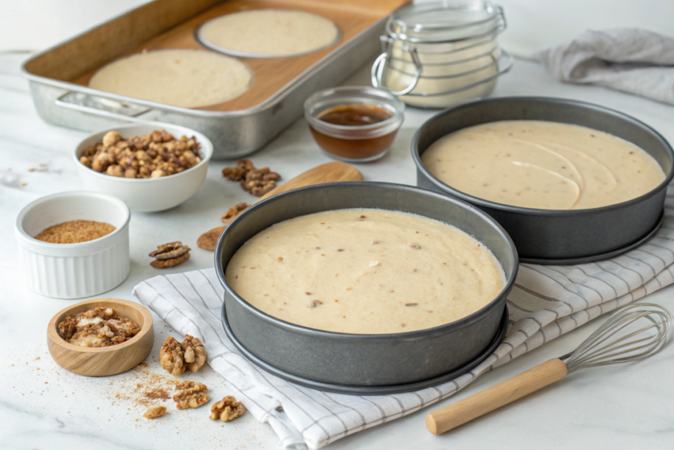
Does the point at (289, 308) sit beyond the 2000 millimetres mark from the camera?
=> No.
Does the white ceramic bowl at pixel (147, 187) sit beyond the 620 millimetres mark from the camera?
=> Yes.
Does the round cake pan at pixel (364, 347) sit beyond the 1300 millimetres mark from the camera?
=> No.
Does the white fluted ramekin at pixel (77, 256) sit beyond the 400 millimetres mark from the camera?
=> Yes.
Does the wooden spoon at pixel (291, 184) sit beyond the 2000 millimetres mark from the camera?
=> No.
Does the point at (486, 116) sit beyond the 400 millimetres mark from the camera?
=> Yes.
